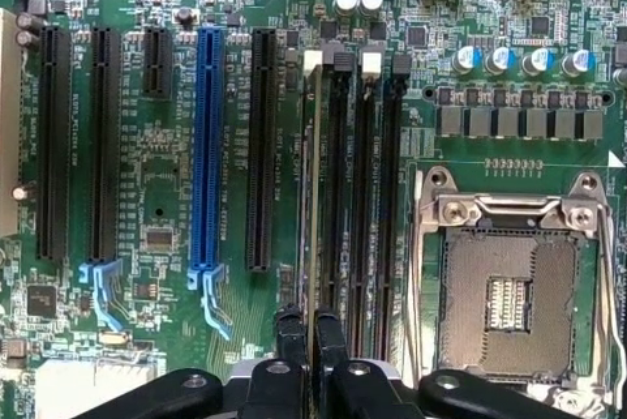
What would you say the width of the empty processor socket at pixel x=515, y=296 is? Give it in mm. Roughly 49 millimetres
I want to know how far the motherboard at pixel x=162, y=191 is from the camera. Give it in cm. Roughly 20.2 centimetres
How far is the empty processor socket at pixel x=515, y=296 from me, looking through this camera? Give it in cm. Roughly 19.4 centimetres
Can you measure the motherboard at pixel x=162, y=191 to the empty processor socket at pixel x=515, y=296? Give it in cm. Roughly 14.2 centimetres
